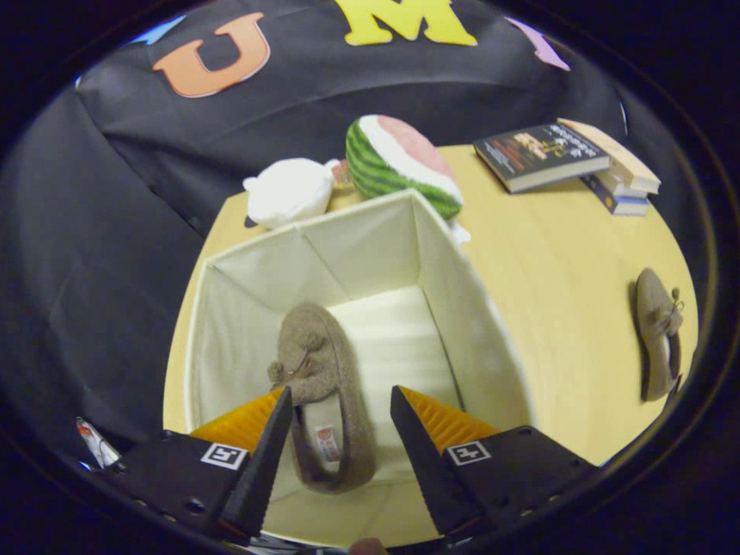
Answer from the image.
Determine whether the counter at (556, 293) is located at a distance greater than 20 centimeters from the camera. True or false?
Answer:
true
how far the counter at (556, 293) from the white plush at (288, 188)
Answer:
43.0 centimeters
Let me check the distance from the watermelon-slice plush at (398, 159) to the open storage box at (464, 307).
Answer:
23.5 centimeters
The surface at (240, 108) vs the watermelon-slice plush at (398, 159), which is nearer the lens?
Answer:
the watermelon-slice plush at (398, 159)
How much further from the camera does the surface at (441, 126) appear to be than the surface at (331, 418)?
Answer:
30.1 centimeters
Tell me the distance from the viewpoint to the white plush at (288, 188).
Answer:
35.1 centimeters
